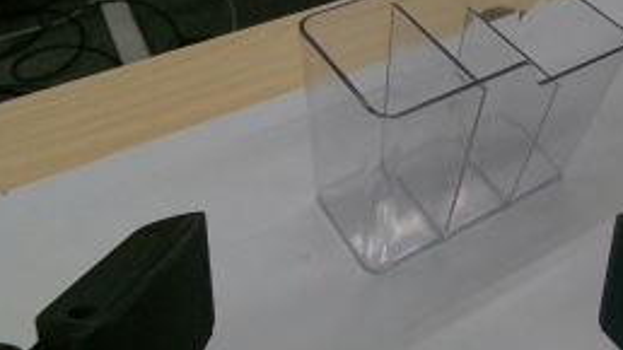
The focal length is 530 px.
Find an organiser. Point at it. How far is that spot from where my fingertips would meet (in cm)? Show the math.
Where the fingertips would meet: at (418, 273), depth ≈ 11.4 cm
Organiser: at (394, 49), depth ≈ 21.9 cm
Forward = object depth − fingertip depth = 21.9 − 11.4 = 10.5 cm
Right of the fingertips ≈ -0.1 cm
Down from the fingertips ≈ -8.7 cm
Total distance = √(forward² + right² + down²) = √(10.5² + (-0.1)² + (-8.7)²) = 13.6 cm
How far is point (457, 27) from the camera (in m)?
0.237
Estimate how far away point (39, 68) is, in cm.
122.6
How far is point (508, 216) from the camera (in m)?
0.274
